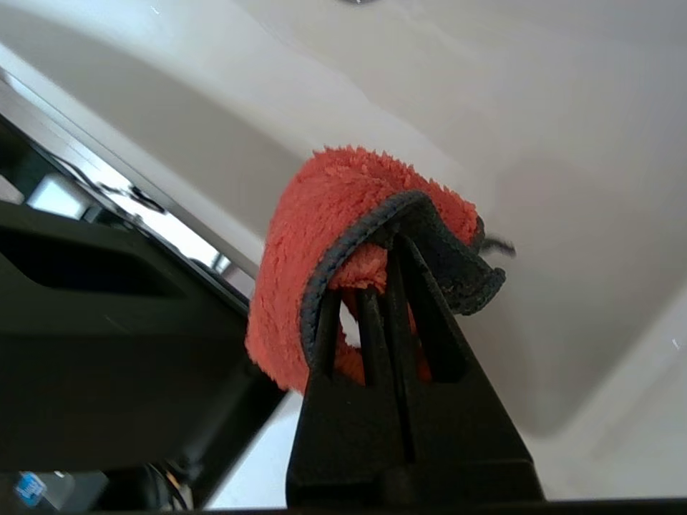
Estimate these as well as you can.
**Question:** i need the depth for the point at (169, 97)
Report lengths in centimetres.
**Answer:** 38.6 cm

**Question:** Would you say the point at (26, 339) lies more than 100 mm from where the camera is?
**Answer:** yes

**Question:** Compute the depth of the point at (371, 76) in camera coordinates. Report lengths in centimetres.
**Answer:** 36.0 cm

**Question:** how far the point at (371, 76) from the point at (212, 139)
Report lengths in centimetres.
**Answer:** 13.2 cm

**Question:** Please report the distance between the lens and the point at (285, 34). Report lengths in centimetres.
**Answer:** 39.4 cm

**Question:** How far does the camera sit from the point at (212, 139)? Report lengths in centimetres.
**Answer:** 35.0 cm

